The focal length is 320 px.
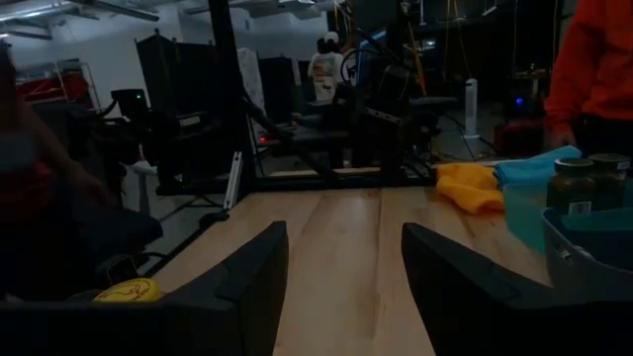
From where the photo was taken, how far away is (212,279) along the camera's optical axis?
0.066m

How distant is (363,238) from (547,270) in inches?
9.61

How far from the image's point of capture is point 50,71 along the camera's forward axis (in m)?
4.466

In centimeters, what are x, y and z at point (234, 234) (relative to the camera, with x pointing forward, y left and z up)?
(59.6, 15.5, -10.2)

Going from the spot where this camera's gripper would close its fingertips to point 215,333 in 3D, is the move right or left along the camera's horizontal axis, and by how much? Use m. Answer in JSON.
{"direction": "left", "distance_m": 0.026}

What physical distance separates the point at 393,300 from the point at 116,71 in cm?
544.1

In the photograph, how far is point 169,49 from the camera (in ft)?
10.496

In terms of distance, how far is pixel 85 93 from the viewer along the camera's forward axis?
14.203 ft

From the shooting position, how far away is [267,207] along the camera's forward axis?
28.12 inches

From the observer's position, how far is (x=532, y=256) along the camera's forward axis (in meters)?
0.418

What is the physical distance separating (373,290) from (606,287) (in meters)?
0.219

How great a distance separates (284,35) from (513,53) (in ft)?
10.341

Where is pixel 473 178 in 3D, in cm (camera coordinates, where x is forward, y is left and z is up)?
(65.6, -31.5, 0.3)

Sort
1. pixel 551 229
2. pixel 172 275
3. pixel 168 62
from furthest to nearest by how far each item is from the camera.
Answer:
pixel 168 62
pixel 172 275
pixel 551 229

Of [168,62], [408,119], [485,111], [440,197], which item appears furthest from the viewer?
[485,111]

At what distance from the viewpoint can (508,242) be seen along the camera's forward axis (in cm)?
45.6

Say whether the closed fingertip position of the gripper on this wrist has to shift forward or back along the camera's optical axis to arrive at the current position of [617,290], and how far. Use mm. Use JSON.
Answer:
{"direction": "forward", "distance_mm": 158}

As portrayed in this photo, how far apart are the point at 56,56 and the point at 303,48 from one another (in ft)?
11.352

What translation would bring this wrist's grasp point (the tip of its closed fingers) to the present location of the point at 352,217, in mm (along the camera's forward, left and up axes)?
(495, -53, -51)

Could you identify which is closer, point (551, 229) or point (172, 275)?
point (551, 229)

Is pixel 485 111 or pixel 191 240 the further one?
pixel 485 111

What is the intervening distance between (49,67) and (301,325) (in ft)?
19.115

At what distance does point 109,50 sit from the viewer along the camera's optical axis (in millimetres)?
4559

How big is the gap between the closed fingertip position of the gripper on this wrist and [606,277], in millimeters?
288

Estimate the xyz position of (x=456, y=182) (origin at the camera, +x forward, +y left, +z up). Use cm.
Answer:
(65.7, -28.1, -0.5)

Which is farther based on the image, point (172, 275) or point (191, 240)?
point (191, 240)

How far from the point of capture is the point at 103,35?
4.535 m
